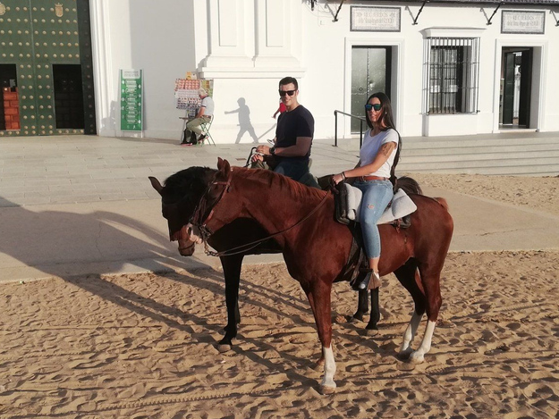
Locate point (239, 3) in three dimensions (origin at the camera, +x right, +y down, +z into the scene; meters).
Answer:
(-0.98, -5.04, 15.09)

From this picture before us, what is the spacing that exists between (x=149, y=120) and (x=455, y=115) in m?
8.40

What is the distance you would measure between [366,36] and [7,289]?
43.8 feet

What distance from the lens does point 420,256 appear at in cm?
416

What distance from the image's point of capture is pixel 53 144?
559 inches

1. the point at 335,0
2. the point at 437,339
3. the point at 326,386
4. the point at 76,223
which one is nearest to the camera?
the point at 326,386

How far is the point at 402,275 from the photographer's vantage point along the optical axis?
4409mm

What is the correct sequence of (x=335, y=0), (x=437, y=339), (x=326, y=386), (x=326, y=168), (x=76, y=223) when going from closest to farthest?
1. (x=326, y=386)
2. (x=437, y=339)
3. (x=76, y=223)
4. (x=326, y=168)
5. (x=335, y=0)

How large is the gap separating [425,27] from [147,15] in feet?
24.7

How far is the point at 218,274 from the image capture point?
6200 mm

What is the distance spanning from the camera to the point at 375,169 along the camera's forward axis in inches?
154

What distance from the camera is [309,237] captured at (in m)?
3.75

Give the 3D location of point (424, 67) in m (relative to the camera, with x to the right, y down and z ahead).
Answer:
(3.99, -3.92, 17.24)

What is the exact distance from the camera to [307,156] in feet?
16.3

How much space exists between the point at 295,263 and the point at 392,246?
0.65 metres

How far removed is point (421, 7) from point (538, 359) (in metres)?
14.2

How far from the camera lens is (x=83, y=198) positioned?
866cm

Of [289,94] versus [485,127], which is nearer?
[289,94]

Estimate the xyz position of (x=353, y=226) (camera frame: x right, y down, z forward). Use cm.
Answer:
(46, 11, 386)

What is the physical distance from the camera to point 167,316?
502cm

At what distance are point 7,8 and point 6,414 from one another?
49.3 feet

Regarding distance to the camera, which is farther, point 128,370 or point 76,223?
point 76,223

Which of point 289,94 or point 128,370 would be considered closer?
point 128,370
